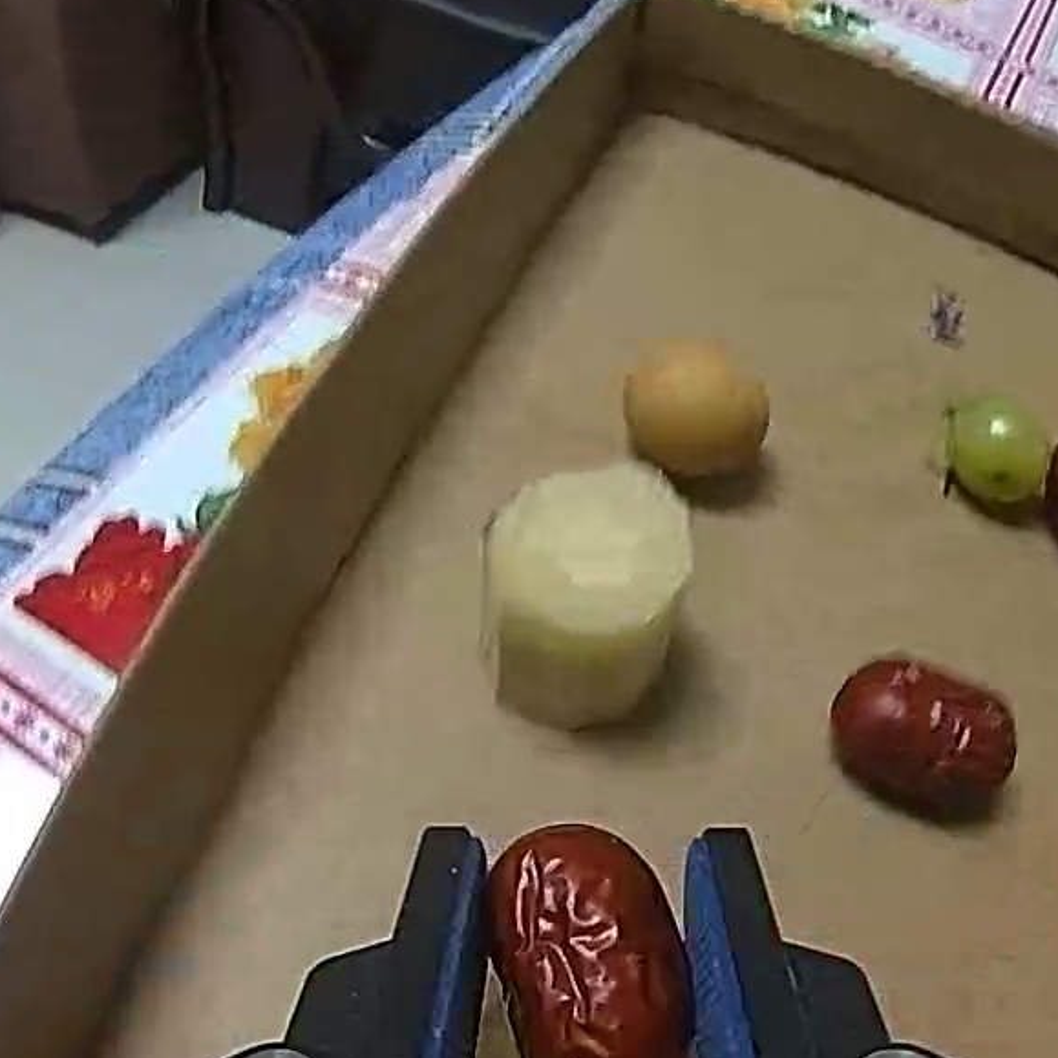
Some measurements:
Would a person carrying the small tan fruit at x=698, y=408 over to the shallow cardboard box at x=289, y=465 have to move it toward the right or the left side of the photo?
Left

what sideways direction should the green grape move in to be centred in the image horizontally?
Left

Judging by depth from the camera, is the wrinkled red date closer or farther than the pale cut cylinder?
Closer

